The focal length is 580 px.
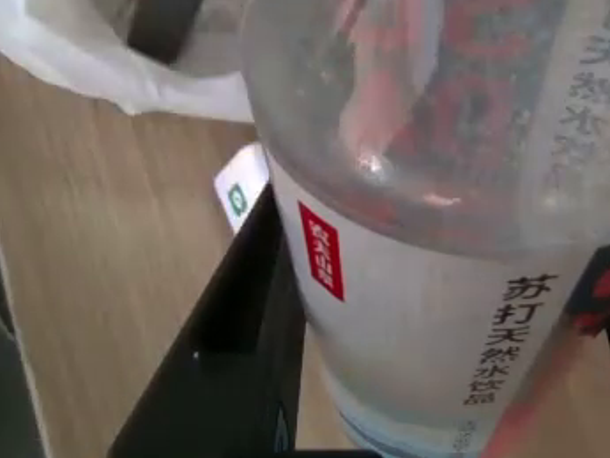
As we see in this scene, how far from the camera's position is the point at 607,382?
1.605ft

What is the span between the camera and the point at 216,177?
1.284 feet

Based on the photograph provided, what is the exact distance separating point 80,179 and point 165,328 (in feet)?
0.35

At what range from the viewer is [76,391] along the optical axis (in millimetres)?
330

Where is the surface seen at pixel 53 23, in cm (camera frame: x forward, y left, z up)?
(33.0, 13.5, 11.2)

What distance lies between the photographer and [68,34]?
33.1 cm

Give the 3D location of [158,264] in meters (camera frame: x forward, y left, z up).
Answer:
(0.373, 0.088, -0.021)

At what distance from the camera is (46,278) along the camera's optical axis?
13.61 inches

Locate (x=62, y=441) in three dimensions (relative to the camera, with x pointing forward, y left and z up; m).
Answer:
(0.318, 0.121, -0.108)

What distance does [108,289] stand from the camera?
356mm

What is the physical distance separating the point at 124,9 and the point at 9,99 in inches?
4.32

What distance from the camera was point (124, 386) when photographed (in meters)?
0.34

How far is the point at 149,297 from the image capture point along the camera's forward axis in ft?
1.19

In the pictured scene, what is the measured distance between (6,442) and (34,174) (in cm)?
73.7

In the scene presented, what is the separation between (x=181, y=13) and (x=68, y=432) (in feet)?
0.83

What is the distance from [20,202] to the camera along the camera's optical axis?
0.36 m

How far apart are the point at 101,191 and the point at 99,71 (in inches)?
3.02
